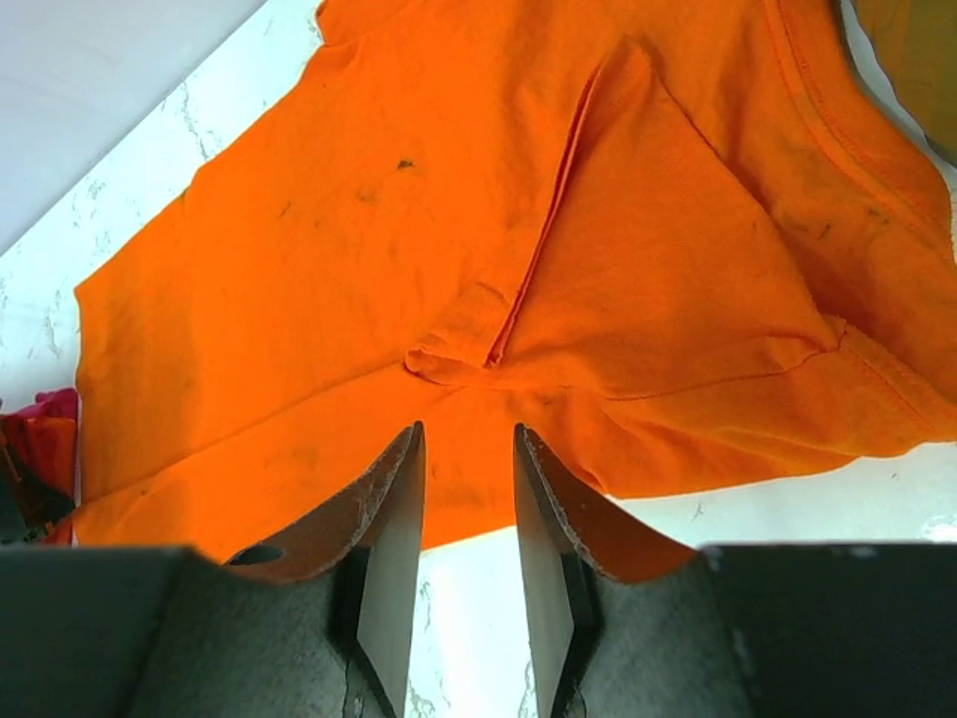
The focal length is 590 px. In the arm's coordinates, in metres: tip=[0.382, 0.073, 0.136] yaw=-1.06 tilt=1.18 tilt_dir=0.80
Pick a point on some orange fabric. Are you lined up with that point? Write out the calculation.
Orange fabric: pixel (630, 228)
Going straight down, the gripper lands at: (622, 461)
Gap right in the picture ≈ 0.011 m
Gap up in the picture ≈ 0.099 m
Picture right, in the arm's axes = (cos(yaw), sin(yaw)) = (cos(-1.06), sin(-1.06)) = (0.489, -0.872)
Picture up, in the arm's axes = (-sin(yaw), cos(yaw)) = (0.872, 0.489)
Move = gap right × picture right + gap up × picture up = 0.011 × (0.489, -0.872) + 0.099 × (0.872, 0.489) = (0.092, 0.039) m
New position = tip + move = (0.382, 0.073) + (0.092, 0.039) = (0.474, 0.112) m
Distance to move = √(0.092² + 0.039²) = 0.100 m
Lined up (within 0.02 m)? 0.100 ≥ 0.02, so no
